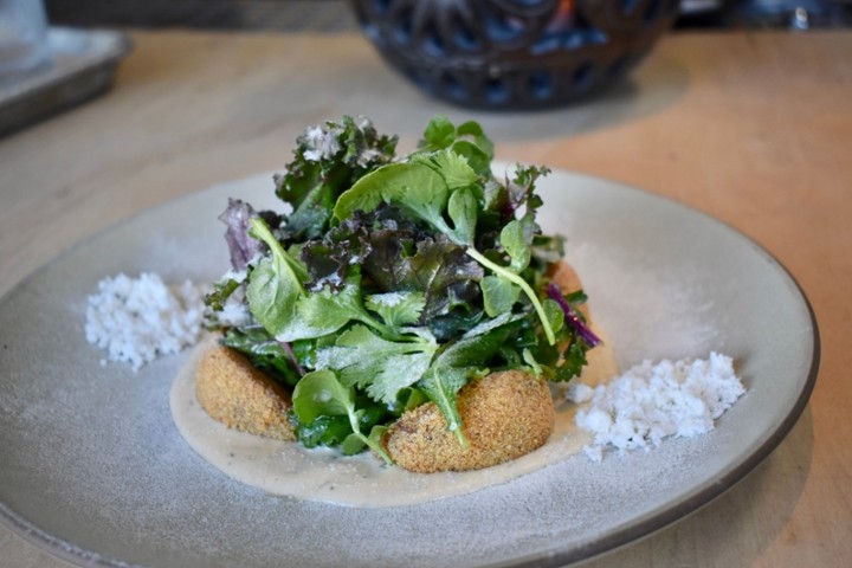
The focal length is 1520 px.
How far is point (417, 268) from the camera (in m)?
0.50
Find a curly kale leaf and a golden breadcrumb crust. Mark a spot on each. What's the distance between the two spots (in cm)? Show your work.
Curly kale leaf: pixel (328, 172), depth: about 52.4 cm
Golden breadcrumb crust: pixel (484, 421), depth: about 49.9 cm
Difference in the image plane: about 9.9 cm
Depth difference = 52.4 - 49.9 = 2.5 cm
Distance = sqrt(difference in the image plane^2 + depth difference^2) = sqrt(9.9^2 + 2.5^2) = 10.2 cm
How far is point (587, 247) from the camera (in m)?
0.63
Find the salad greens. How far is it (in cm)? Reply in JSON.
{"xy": [395, 279], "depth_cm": 50.9}
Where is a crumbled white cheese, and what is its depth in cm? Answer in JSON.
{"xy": [656, 402], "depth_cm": 50.2}
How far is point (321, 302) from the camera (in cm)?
50.5
